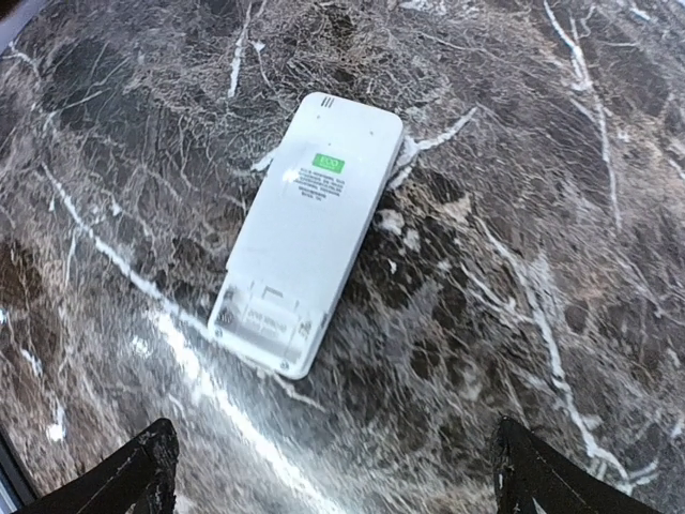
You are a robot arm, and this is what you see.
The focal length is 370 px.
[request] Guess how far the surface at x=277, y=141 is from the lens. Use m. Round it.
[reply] about 0.20 metres
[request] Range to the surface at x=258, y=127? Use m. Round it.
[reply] about 0.20 metres
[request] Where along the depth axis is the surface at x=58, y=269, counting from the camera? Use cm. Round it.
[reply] about 21 centimetres
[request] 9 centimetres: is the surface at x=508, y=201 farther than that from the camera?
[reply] yep
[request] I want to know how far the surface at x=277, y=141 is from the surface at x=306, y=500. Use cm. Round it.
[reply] about 19 centimetres
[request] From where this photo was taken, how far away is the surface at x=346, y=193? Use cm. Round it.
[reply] about 17 centimetres
